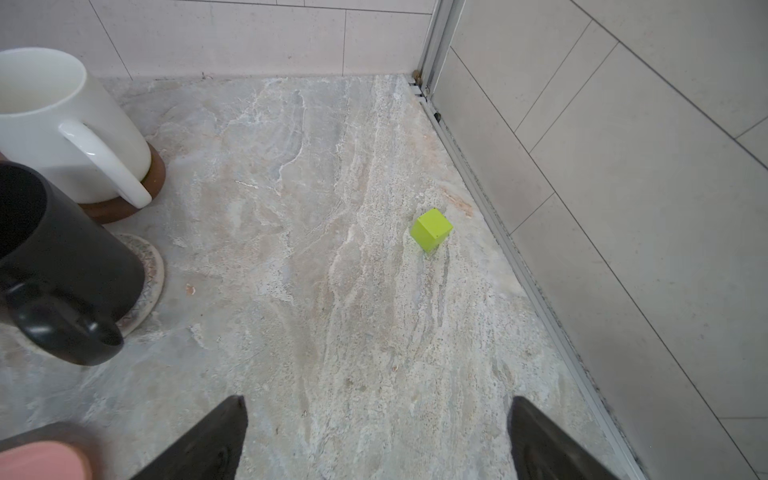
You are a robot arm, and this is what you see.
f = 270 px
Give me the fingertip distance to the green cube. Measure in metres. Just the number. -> 0.222
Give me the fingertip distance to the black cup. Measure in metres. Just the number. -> 0.214
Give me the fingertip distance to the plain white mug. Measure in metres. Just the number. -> 0.289
